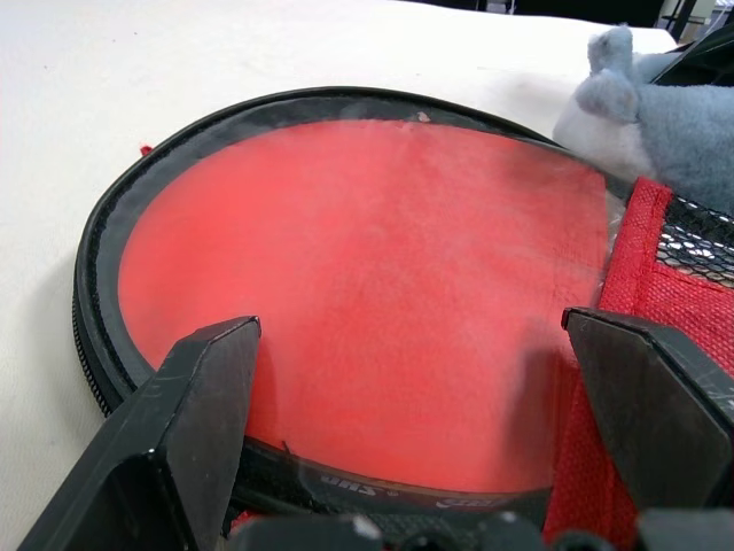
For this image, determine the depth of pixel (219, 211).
I'd estimate 13.9 centimeters.
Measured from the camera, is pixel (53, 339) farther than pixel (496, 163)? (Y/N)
N
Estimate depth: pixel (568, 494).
The depth is 8.3 centimeters.
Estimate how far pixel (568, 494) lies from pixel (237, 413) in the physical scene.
That's roughly 6.3 centimeters.
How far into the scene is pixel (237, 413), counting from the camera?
Roughly 8.4 centimeters from the viewpoint.
